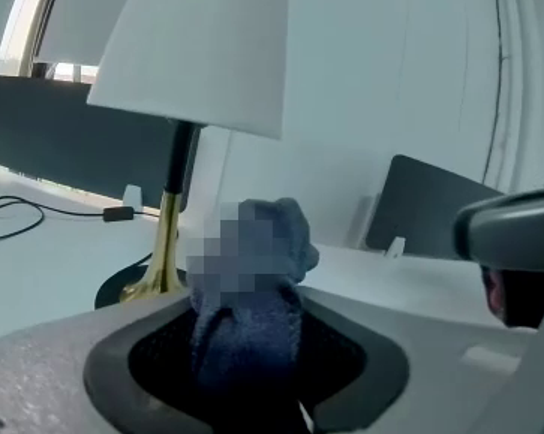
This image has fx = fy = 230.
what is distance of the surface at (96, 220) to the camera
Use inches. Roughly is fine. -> 14 inches.
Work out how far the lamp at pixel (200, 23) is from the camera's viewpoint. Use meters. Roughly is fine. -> 0.09 meters.
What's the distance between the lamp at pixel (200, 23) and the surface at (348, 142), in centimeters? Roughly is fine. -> 55 centimeters.
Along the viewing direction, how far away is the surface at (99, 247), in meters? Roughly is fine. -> 0.30 meters.
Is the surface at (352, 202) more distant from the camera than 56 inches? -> No.
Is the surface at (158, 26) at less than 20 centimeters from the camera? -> Yes.
